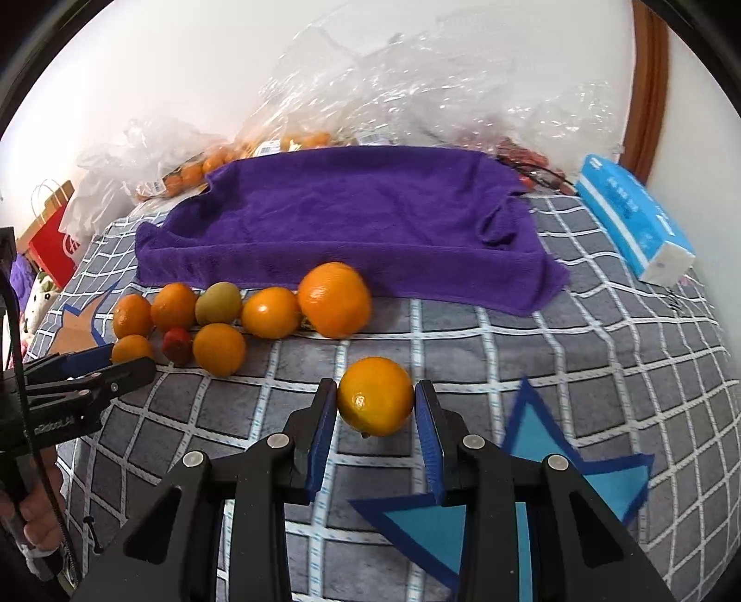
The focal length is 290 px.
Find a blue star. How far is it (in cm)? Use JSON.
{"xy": [425, 531], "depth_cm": 9.4}
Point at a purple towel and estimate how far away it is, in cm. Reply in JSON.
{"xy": [428, 222], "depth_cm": 23.3}
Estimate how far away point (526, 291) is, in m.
0.164
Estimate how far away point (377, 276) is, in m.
0.179
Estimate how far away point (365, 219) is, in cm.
24.4
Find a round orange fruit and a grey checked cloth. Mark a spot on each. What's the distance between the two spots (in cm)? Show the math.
Round orange fruit: pixel (335, 302), depth ≈ 15.0 cm
Grey checked cloth: pixel (582, 354), depth ≈ 14.0 cm
Offset across the image ≈ 15.1 cm
Depth offset = 15.0 − 14.0 = 1.0 cm
Total distance = √(offset across the image² + depth offset²) = √(15.1² + 1.0²) = 15.1 cm
